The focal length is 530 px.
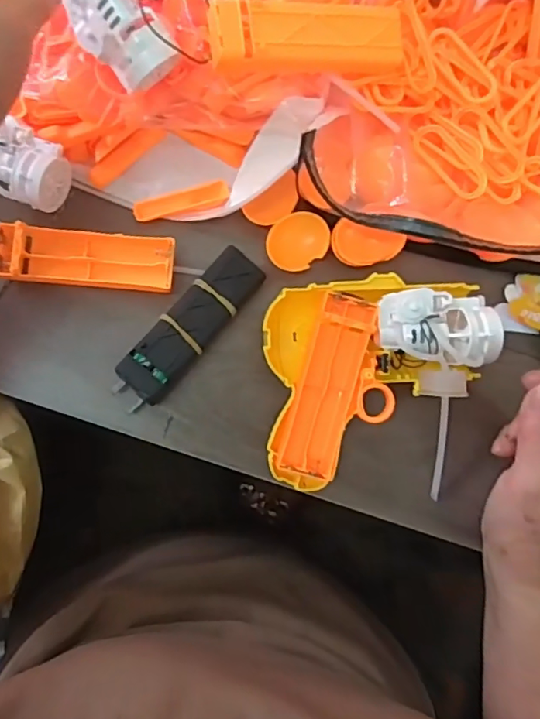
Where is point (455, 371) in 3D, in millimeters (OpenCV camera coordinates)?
(107, 7, 336)

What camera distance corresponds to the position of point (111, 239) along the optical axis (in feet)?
1.067

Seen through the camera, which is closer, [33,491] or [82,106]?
[82,106]

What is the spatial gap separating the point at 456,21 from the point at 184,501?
412 mm

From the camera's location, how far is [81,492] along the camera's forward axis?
0.431 metres

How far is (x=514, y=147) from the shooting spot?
0.342m

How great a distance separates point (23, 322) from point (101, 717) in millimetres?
226

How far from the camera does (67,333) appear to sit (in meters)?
0.328

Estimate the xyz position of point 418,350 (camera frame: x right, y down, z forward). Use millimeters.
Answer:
(83, -5, 324)

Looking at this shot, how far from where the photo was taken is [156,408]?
329mm

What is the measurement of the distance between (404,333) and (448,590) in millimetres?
281

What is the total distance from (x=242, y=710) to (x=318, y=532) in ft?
0.888

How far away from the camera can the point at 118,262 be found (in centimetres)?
32.7

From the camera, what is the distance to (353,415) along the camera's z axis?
1.077ft

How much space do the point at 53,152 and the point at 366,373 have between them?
0.766 ft

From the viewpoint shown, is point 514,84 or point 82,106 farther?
point 514,84

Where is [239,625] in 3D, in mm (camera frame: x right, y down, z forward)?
(-22, 162, 320)

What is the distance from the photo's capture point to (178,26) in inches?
11.65

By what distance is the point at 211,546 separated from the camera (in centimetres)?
41.3

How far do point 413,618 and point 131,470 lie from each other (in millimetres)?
274
